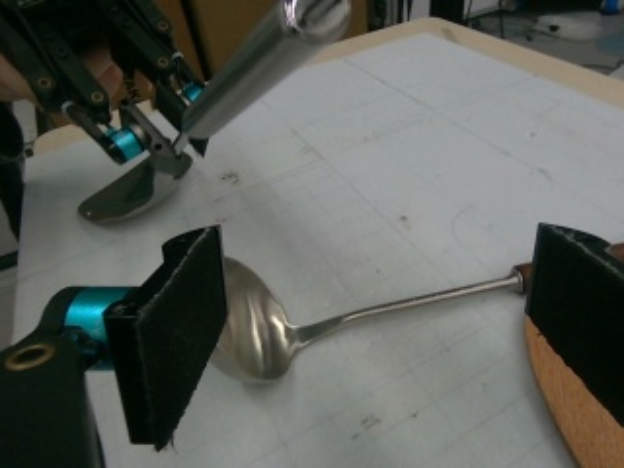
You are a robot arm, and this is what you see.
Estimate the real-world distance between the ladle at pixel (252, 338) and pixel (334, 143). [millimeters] about 224 mm
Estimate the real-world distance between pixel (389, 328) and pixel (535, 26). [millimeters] about 2666 mm
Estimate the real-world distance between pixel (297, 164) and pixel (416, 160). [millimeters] about 101 mm
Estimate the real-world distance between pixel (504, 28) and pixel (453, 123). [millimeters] about 2396 mm
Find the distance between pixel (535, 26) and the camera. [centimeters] about 228.2 cm
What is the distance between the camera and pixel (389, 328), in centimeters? about 23.6 cm
